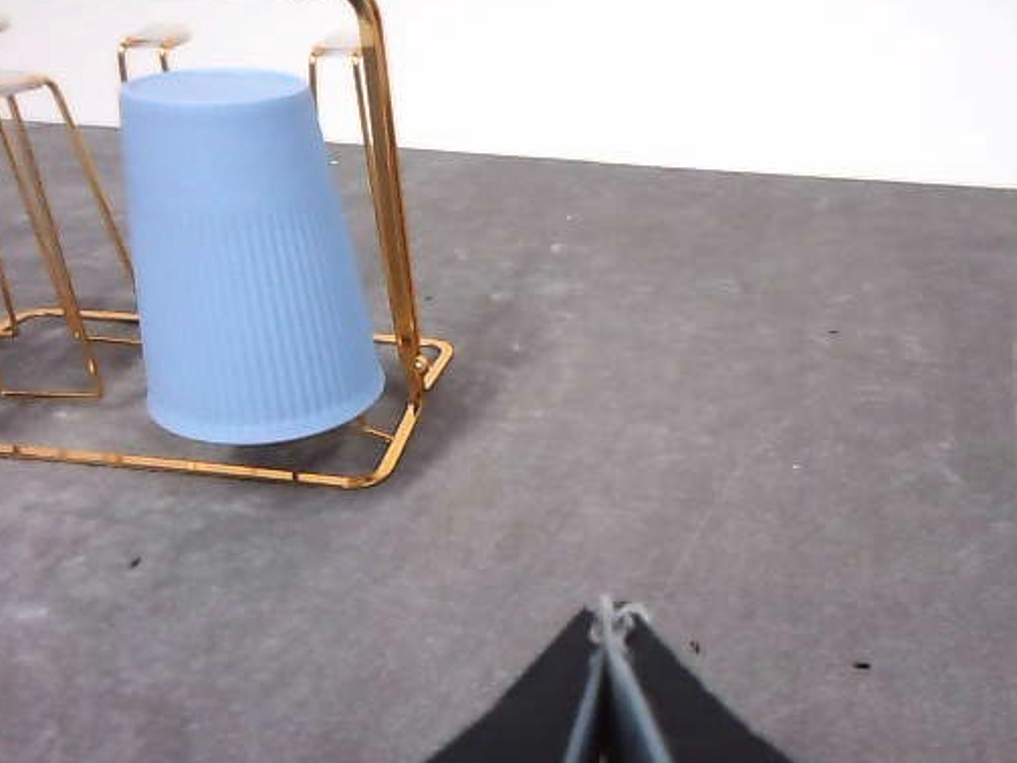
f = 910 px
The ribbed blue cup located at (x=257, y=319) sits 29.3 centimeters from the camera.
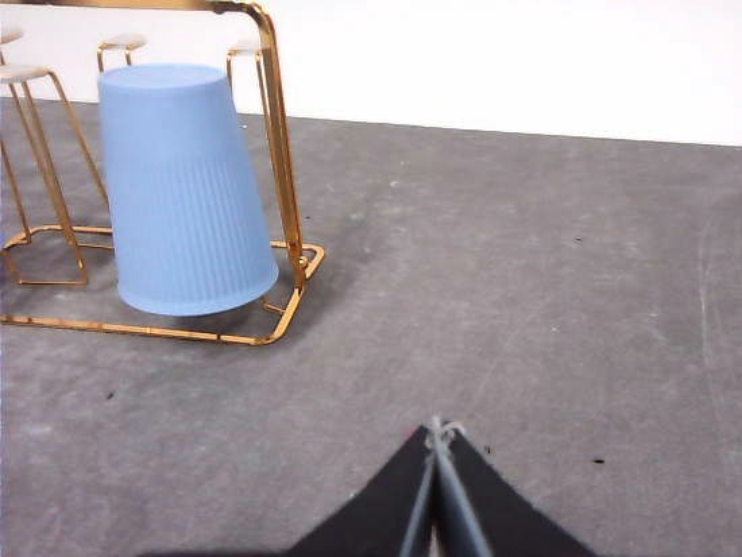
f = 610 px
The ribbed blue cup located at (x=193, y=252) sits 29.5 centimeters from the camera.
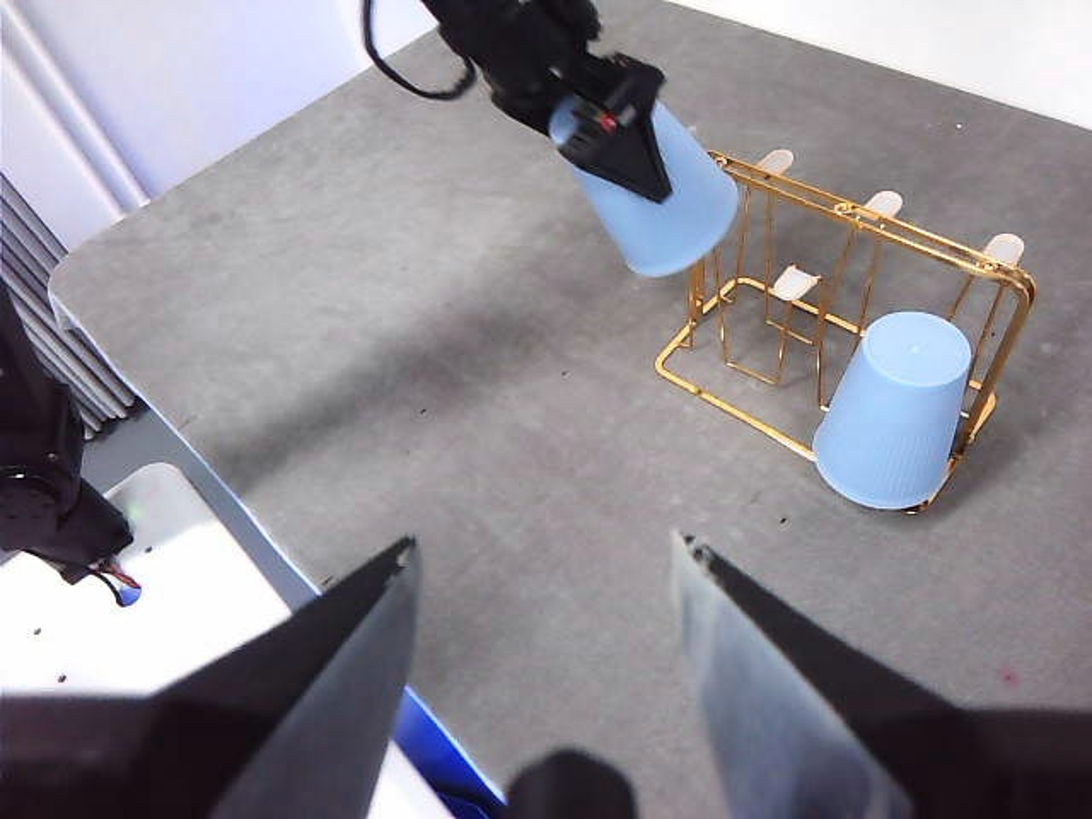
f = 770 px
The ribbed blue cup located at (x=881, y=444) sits 45.2 centimeters from the camera.
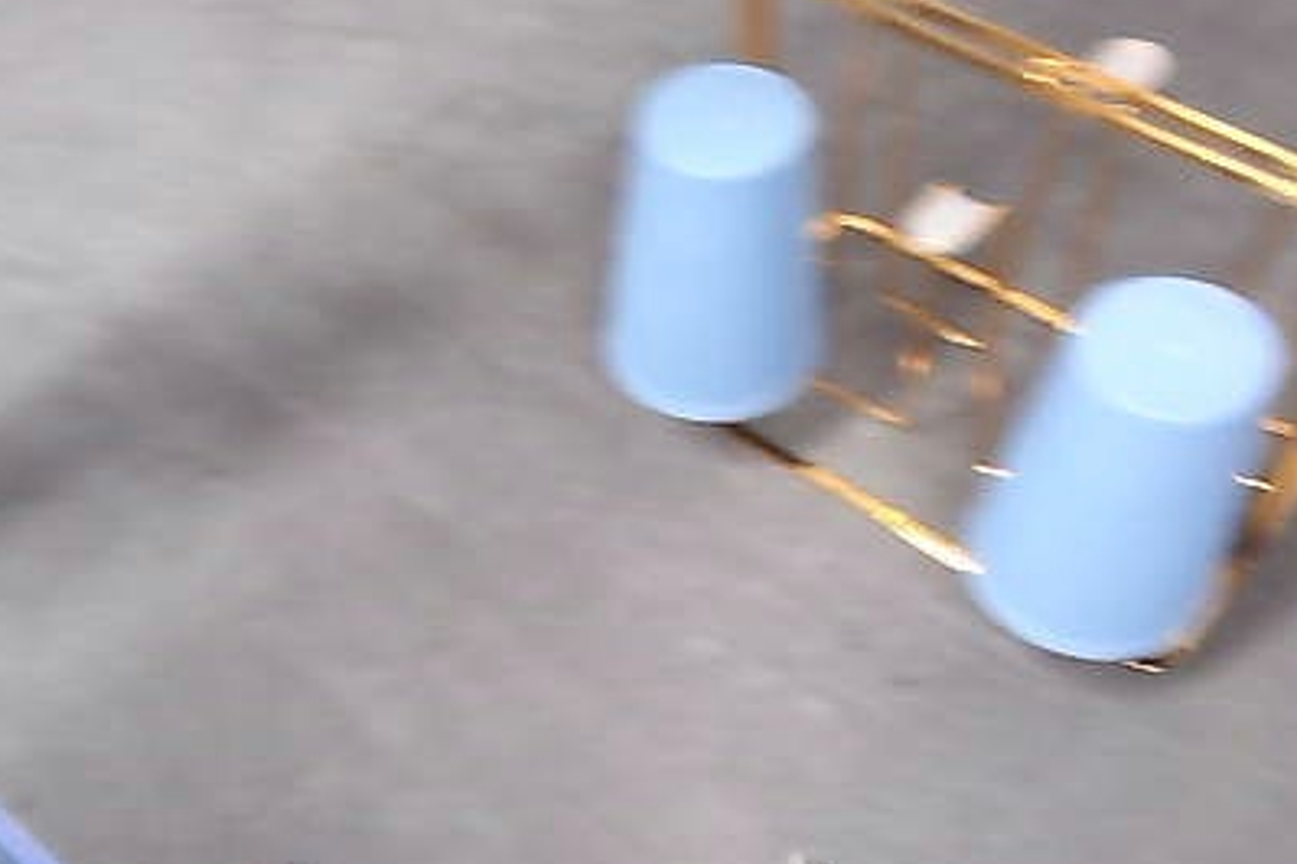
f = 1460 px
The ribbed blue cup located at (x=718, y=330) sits 52.0 centimeters from the camera.
